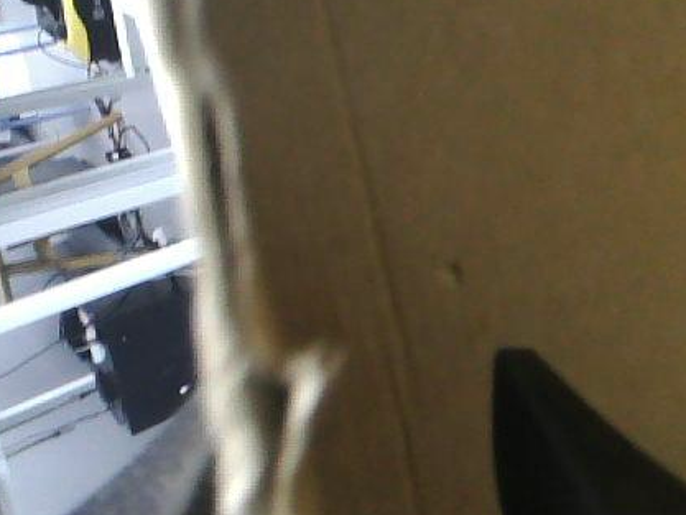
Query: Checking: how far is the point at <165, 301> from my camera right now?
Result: Approximately 7.7 ft.
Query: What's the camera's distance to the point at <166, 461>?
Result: It's about 0.3 ft away.
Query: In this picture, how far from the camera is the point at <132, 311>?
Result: Its depth is about 7.5 ft.
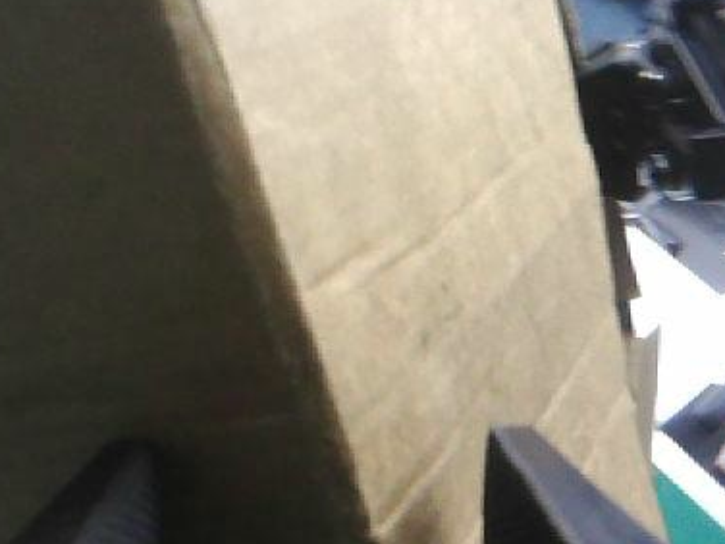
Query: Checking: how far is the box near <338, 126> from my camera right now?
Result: Approximately 0.4 ft.
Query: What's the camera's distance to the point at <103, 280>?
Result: It's about 0.4 ft away.
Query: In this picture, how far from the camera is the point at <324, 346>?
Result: Its depth is about 0.4 ft.
